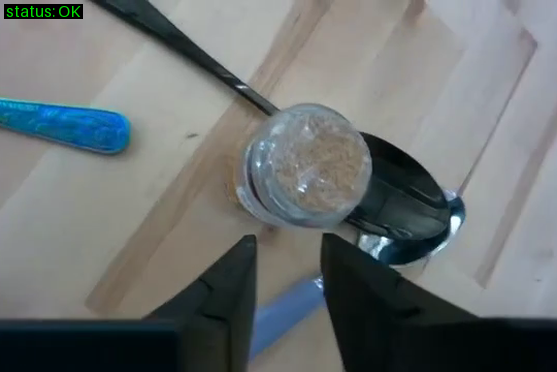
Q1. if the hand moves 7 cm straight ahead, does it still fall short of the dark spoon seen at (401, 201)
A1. No.

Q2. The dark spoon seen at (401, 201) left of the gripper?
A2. No.

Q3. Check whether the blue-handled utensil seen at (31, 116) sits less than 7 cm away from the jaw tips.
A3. No.

